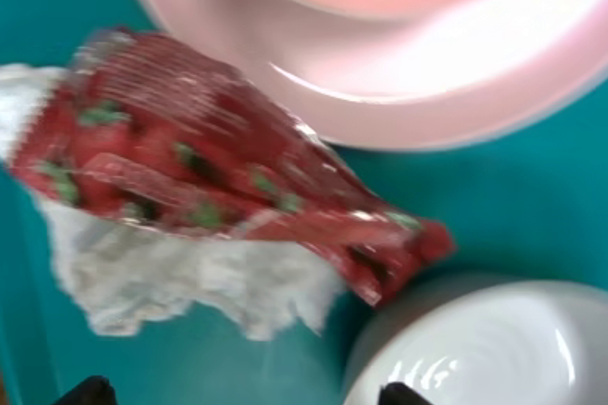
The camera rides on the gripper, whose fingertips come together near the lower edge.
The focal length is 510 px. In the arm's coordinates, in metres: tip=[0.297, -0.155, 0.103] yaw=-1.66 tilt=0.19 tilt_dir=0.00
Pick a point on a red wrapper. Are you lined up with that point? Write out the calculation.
Red wrapper: at (158, 145)
Going straight down, the gripper lands at: (249, 252)
Gap right in the image ≈ -0.027 m
Gap up in the image ≈ 0.040 m
Image right, in the arm's axes = (cos(yaw), sin(yaw)) = (cos(-1.66), sin(-1.66)) = (-0.089, -0.996)
Image up, in the arm's axes = (-sin(yaw), cos(yaw)) = (0.996, -0.089)
Move = gap right * image right + gap up * image up = -0.027 * (-0.089, -0.996) + 0.040 * (0.996, -0.089) = (0.042, 0.023) m
New position = tip + move = (0.297, -0.155) + (0.042, 0.023) = (0.339, -0.132) m
Length of the move = sqrt(0.042^2 + 0.023^2) = 0.048 m
Lined up (within 0.02 m)? 0.048 >= 0.02, so no
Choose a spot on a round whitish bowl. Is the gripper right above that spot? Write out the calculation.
Round whitish bowl: at (538, 360)
Going straight down, the gripper lands at: (249, 252)
Gap right in the image ≈ 0.121 m
Gap up in the image ≈ -0.051 m
Image right, in the arm's axes = (cos(yaw), sin(yaw)) = (cos(-1.66), sin(-1.66)) = (-0.089, -0.996)
Image up, in the arm's axes = (-sin(yaw), cos(yaw)) = (0.996, -0.089)
Move = gap right * image right + gap up * image up = 0.121 * (-0.089, -0.996) + (-0.051) * (0.996, -0.089) = (-0.062, -0.116) m
New position = tip + move = (0.297, -0.155) + (-0.062, -0.116) = (0.235, -0.271) m
Length of the move = sqrt((-0.062)^2 + (-0.116)^2) = 0.132 m
Lined up (within 0.02 m)? 0.132 >= 0.02, so no
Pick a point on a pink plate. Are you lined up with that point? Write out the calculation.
Pink plate: at (441, 80)
Going straight down, the gripper lands at: (249, 252)
Gap right in the image ≈ 0.066 m
Gap up in the image ≈ 0.060 m
Image right, in the arm's axes = (cos(yaw), sin(yaw)) = (cos(-1.66), sin(-1.66)) = (-0.089, -0.996)
Image up, in the arm's axes = (-sin(yaw), cos(yaw)) = (0.996, -0.089)
Move = gap right * image right + gap up * image up = 0.066 * (-0.089, -0.996) + 0.060 * (0.996, -0.089) = (0.054, -0.071) m
New position = tip + move = (0.297, -0.155) + (0.054, -0.071) = (0.351, -0.226) m
Length of the move = sqrt(0.054^2 + (-0.071)^2) = 0.089 m
Lined up (within 0.02 m)? 0.089 >= 0.02, so no
